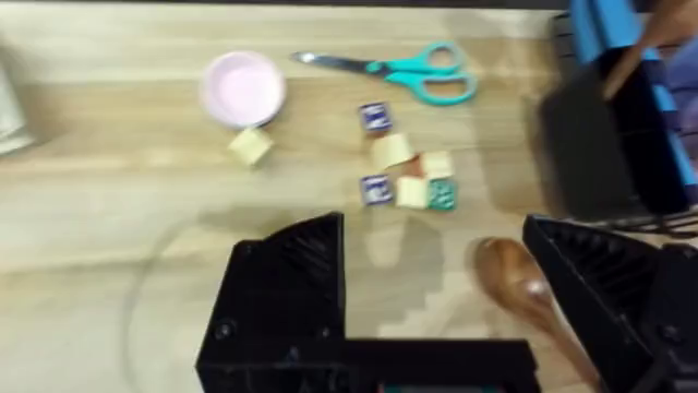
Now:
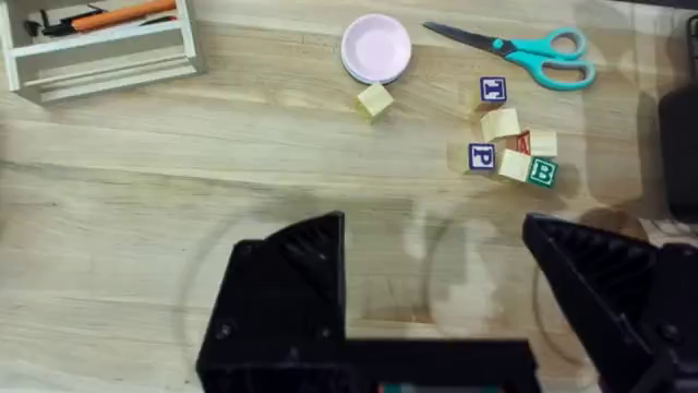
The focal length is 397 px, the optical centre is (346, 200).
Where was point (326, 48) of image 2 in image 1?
[187, 95]
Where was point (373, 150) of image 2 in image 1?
[260, 200]
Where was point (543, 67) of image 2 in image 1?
[425, 84]
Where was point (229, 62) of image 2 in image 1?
[72, 126]
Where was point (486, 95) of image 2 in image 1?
[371, 124]
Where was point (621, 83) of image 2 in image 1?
[501, 90]
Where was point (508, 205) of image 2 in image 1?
[415, 233]
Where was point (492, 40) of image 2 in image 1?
[366, 64]
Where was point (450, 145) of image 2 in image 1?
[344, 180]
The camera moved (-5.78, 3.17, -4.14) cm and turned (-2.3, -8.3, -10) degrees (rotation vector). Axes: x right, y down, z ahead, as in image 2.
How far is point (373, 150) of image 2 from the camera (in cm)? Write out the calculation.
Same point in image 1: (260, 200)
Lens distortion: small
With the camera's turn undone = (260, 200) rotated by (2.3, 8.3, 10) degrees = (321, 175)
Shift in x = 321 − 373 = -52 px
Pixels from centre = 321 − 346 = -25 px
Depth = (focal length × move right − pixels from centre × move ahead) / shift = (397 × (-5.78) − (-25) × (-4.14)) / (-52) = (-2294.66 − 103.5) / (-52) = -2398.16 / (-52) = 46.1 cm
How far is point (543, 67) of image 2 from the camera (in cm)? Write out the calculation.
Same point in image 1: (425, 84)
Lens distortion: small
With the camera's turn undone = (425, 84) rotated by (2.3, 8.3, 10) degrees = (510, 83)
Shift in x = 510 − 543 = -33 px
Pixels from centre = 510 − 346 = 164 px
Depth = (focal length × move right − pixels from centre × move ahead) / shift = (397 × (-5.78) − 164 × (-4.14)) / (-33) = (-2294.66 − (-678.96)) / (-33) = -1615.7 / (-33) = 49.0 cm
